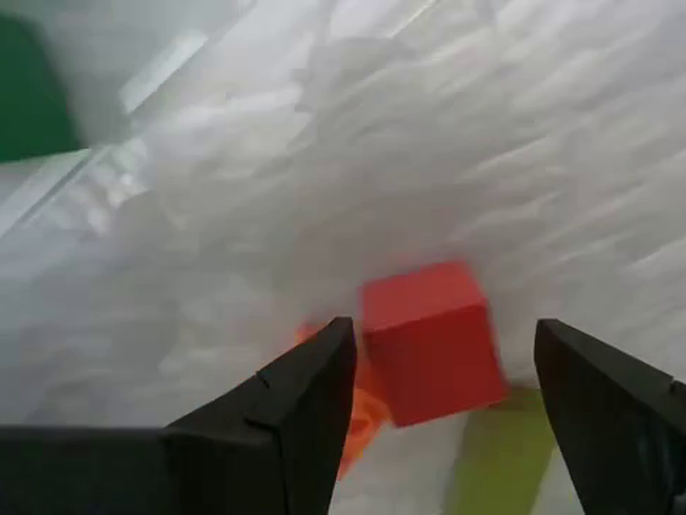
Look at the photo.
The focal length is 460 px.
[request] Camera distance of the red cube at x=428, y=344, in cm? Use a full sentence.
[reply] The red cube at x=428, y=344 appears at a camera distance of 10.9 centimeters.
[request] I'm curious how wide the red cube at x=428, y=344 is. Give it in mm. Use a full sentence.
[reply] A grasp on the red cube at x=428, y=344 requires a jaw opening of about 29 millimeters.
